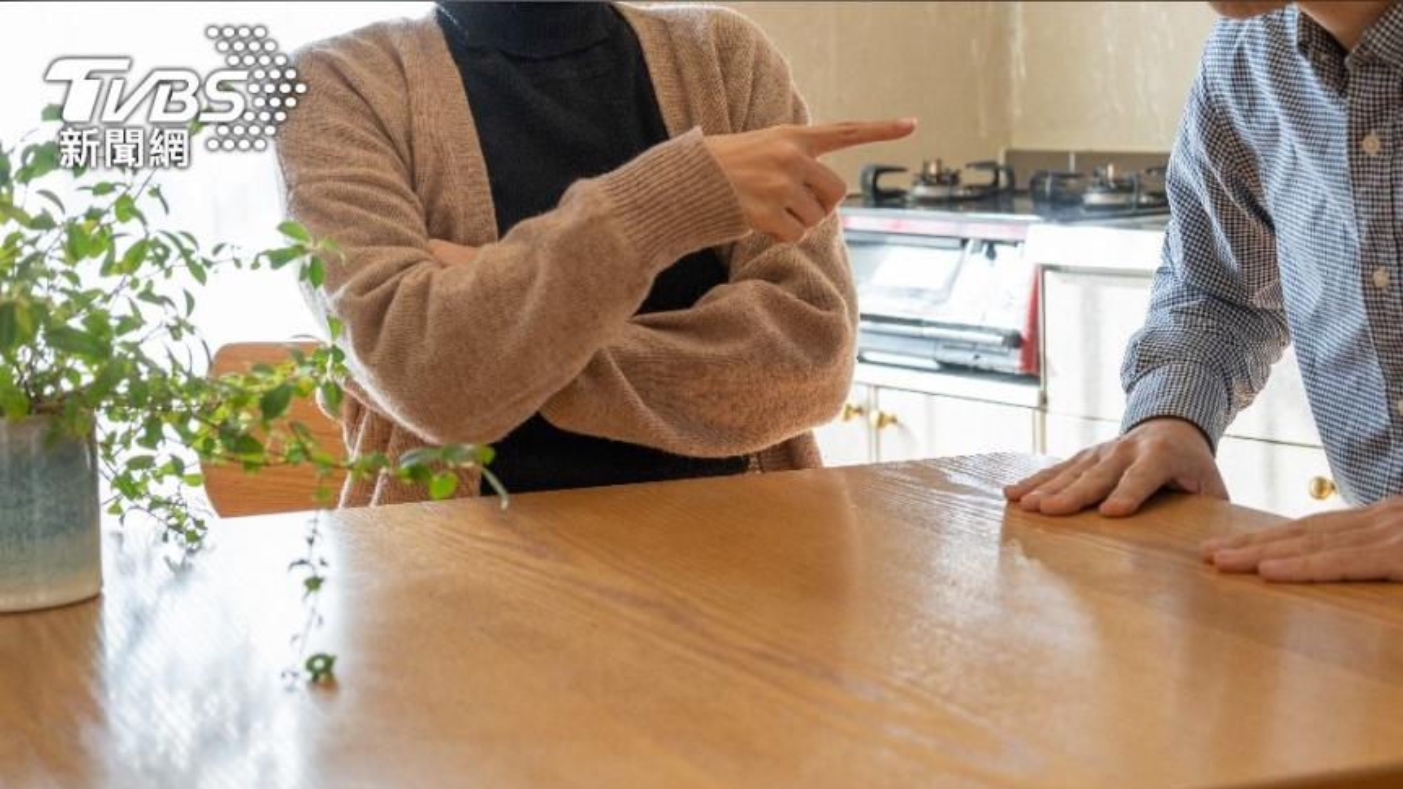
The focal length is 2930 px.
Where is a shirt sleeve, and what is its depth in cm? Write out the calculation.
Pixel: (1207, 280)
Edges: (1210, 443), (1220, 33)
Size in pixels = sqrt((1220 - 1210)^2 + (443 - 33)^2) = 410 px
True size: about 34.8 cm
Distance = focal length * true size / size in pixels = 2930 * 34.8 / 410 = 248.7 cm
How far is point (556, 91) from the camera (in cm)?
268.7
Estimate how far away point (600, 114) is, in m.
2.700
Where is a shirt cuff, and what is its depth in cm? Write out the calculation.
Pixel: (1181, 399)
Edges: (1127, 394), (1229, 404)
Size in pixels = sqrt((1229 - 1127)^2 + (404 - 394)^2) = 102 px
True size: about 8.4 cm
Distance = focal length * true size / size in pixels = 2930 * 8.4 / 102 = 241.3 cm
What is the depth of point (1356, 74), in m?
2.267
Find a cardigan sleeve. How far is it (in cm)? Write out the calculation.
Pixel: (511, 280)
Edges: (283, 189), (638, 306)
Size in pixels = sqrt((638 - 283)^2 + (306 - 189)^2) = 374 px
True size: about 30.9 cm
Distance = focal length * true size / size in pixels = 2930 * 30.9 / 374 = 242.1 cm
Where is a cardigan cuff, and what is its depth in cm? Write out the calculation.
Pixel: (675, 200)
Edges: (602, 187), (747, 220)
Size in pixels = sqrt((747 - 602)^2 + (220 - 187)^2) = 149 px
True size: about 12.0 cm
Distance = focal length * true size / size in pixels = 2930 * 12.0 / 149 = 236.0 cm
